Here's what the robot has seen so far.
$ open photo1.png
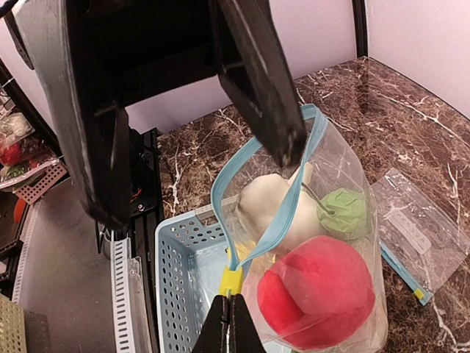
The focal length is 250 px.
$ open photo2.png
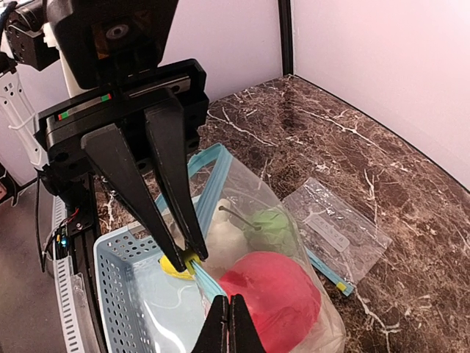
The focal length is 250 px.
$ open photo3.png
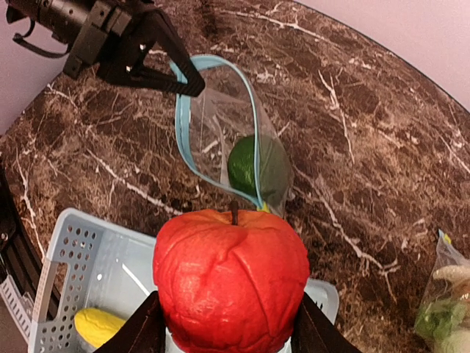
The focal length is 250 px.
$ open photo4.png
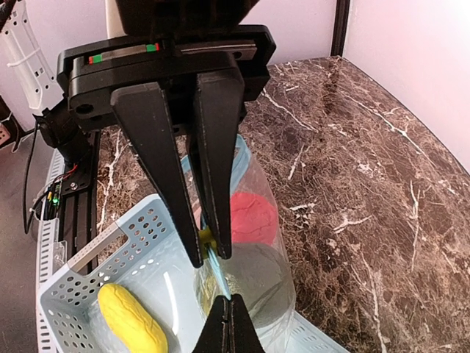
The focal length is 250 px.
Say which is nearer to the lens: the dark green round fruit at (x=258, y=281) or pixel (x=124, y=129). It looks like pixel (x=124, y=129) is nearer.
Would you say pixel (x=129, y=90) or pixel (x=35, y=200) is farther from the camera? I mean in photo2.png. Looks like pixel (x=35, y=200).
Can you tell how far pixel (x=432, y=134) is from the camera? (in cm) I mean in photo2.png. Looks like 45.2 cm.
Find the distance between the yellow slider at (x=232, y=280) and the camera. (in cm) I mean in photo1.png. 10.0 cm, roughly.
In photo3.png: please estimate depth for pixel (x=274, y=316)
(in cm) It's roughly 6.7 cm from the lens.
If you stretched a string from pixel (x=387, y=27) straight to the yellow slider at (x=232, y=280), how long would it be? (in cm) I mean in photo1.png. approx 79.2 cm
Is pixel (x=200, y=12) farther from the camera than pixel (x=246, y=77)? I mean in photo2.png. Nope
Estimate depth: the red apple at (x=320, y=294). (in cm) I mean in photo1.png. The red apple at (x=320, y=294) sits about 12.0 cm away.
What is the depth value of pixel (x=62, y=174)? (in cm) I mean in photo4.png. 42.1 cm or so.
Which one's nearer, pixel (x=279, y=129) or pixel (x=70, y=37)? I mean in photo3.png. Pixel (x=70, y=37).
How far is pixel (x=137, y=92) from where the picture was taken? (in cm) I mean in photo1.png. Approximately 10.9 cm.
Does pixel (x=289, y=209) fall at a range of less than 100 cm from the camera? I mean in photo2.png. Yep
